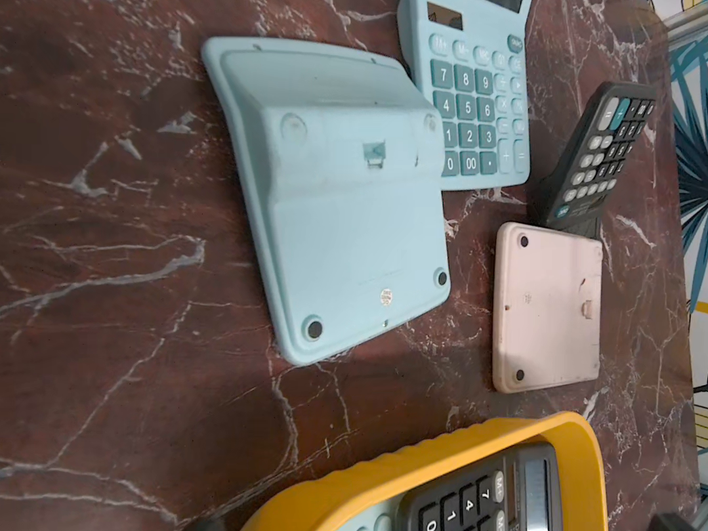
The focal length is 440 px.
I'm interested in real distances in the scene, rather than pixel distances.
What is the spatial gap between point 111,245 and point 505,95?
0.884ft

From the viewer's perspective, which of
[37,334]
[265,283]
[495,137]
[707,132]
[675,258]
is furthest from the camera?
[707,132]

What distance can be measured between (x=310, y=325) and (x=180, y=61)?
0.397 ft

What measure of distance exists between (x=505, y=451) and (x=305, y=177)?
19.5cm

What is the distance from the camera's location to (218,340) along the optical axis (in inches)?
8.15

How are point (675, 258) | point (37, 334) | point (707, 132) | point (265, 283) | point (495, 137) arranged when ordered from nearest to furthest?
point (37, 334) < point (265, 283) < point (495, 137) < point (675, 258) < point (707, 132)

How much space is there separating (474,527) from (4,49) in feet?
0.92

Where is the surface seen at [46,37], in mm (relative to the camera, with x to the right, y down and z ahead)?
(-107, -76, 185)

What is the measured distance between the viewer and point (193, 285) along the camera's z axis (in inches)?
8.01

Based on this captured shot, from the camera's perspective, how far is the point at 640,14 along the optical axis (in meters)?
0.57

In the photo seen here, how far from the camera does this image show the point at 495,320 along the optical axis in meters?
0.31

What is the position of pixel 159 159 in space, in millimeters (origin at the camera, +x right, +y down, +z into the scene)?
(-77, -40, 202)

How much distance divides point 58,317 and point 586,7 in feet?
1.80

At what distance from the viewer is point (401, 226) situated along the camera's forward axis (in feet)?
0.81

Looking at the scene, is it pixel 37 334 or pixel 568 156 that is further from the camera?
pixel 568 156

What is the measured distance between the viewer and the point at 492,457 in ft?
0.83

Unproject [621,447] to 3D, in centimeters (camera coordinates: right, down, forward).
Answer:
(28.9, 18.6, 42.7)

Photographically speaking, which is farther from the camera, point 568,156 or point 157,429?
point 568,156

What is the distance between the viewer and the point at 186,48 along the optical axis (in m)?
0.21

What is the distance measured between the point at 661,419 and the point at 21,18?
65.3 cm

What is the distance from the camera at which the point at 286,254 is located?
206 millimetres

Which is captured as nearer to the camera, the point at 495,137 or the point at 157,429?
the point at 157,429

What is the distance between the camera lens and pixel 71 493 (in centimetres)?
17.3
